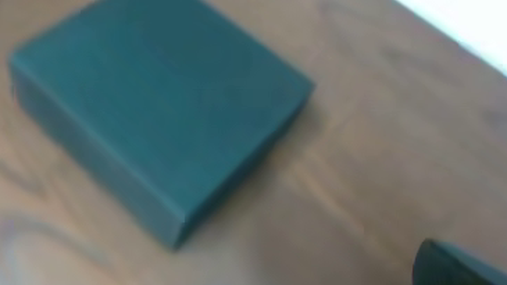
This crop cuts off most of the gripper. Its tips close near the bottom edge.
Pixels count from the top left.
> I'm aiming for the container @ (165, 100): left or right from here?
left
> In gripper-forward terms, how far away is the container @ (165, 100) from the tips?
26 centimeters
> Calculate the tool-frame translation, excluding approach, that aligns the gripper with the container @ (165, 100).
left: 2 centimeters and down: 7 centimeters
